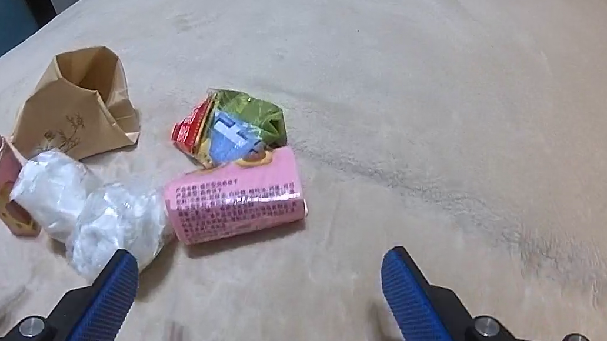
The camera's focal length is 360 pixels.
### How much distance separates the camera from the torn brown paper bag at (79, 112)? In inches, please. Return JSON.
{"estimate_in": 8.2}

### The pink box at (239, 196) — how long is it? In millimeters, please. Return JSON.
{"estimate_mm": 61}

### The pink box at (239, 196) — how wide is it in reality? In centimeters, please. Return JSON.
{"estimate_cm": 3.3}

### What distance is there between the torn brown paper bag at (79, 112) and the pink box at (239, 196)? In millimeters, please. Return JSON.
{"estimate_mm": 126}

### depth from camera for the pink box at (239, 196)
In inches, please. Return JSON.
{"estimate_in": 6.2}

